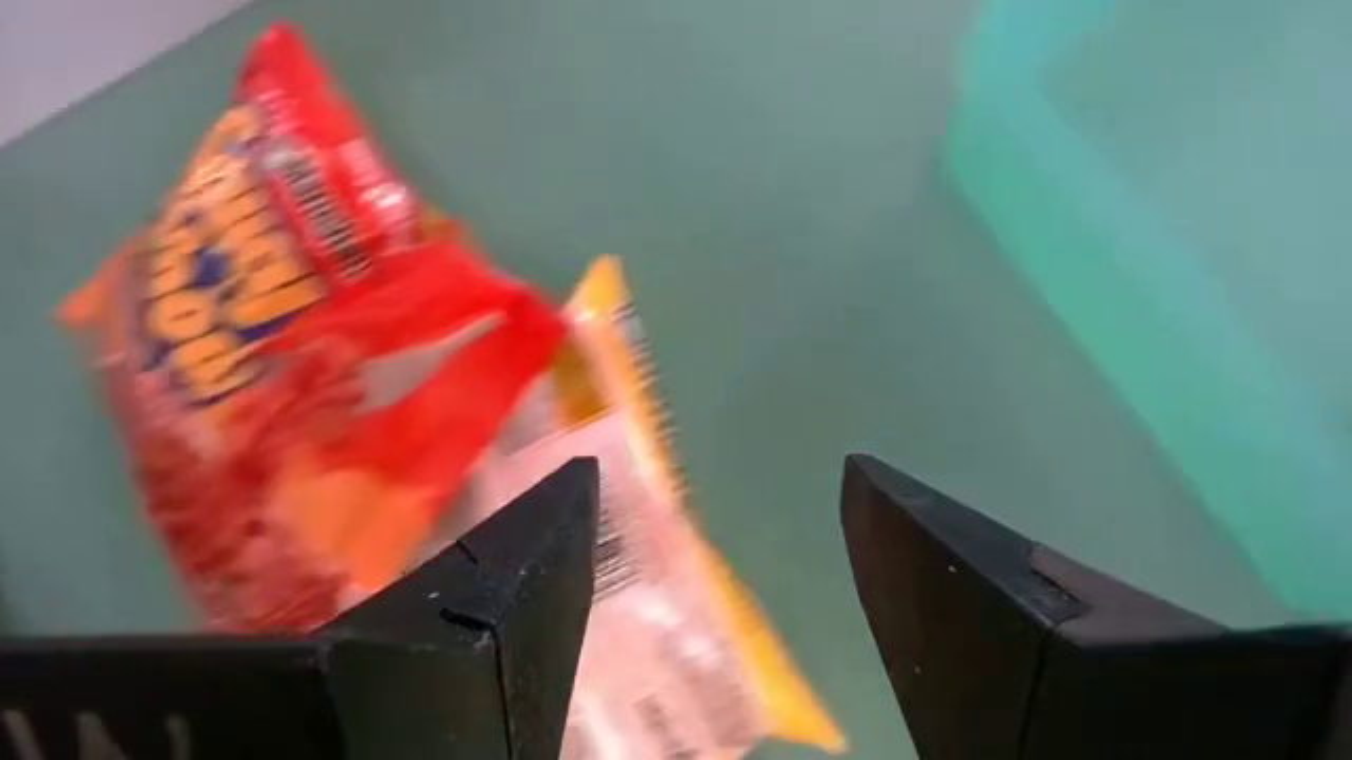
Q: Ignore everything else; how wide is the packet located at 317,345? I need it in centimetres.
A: 9.7
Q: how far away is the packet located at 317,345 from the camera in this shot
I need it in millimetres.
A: 156
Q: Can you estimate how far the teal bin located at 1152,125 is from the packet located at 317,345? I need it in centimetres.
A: 22.9
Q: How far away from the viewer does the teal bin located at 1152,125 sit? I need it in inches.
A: 7.6
